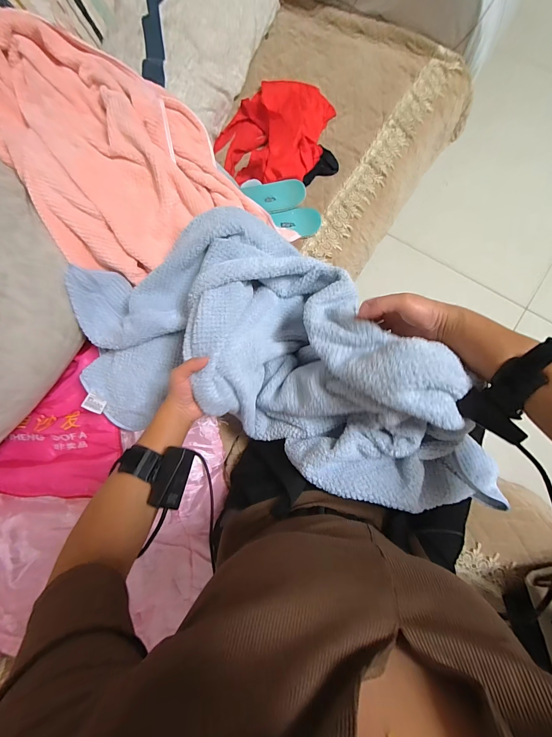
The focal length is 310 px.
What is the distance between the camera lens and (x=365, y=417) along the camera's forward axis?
418 millimetres

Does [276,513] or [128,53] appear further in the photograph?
[128,53]

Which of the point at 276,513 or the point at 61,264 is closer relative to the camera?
the point at 276,513

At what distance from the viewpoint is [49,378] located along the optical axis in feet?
1.678

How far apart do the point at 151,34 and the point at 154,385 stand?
0.640m

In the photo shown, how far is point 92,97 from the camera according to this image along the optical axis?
52.4 cm

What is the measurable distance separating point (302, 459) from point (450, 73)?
787mm

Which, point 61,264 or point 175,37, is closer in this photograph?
point 61,264

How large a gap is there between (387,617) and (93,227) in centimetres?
59.1

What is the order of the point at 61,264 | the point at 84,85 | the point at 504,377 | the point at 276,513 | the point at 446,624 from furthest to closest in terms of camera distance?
the point at 84,85 → the point at 61,264 → the point at 276,513 → the point at 504,377 → the point at 446,624

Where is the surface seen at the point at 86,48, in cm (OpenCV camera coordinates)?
(-32.2, -54.4, 52.3)

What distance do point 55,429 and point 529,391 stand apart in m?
0.703

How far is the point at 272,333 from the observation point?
0.497 metres

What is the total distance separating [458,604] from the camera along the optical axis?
210mm

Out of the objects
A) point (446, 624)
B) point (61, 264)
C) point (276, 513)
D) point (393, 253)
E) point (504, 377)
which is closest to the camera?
point (446, 624)

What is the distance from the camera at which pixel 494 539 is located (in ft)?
1.640

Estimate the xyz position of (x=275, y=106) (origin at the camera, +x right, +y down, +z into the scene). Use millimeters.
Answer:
(-2, -506, 595)

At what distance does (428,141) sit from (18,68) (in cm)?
74.0

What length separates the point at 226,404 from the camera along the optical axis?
43.1cm

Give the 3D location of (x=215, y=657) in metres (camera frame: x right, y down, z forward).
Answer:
(-0.031, 0.150, 0.160)

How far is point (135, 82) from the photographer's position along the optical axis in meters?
0.514

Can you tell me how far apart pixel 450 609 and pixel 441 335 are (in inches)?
10.50

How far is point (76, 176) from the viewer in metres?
0.471
